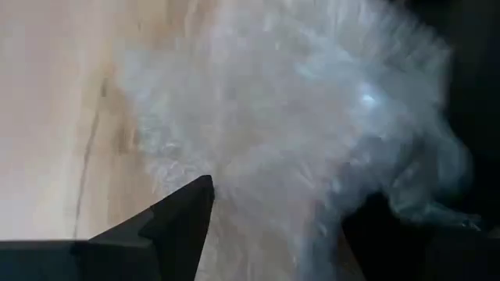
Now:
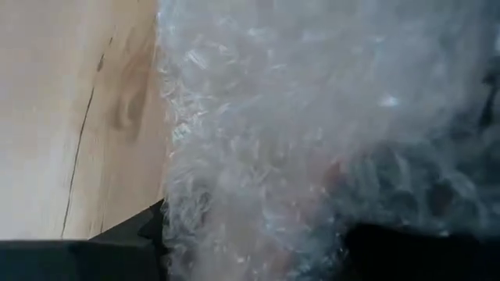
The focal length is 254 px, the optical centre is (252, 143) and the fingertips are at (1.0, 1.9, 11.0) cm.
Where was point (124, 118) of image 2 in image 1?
[130, 142]
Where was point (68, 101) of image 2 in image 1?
[74, 127]
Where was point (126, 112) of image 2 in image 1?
[131, 136]
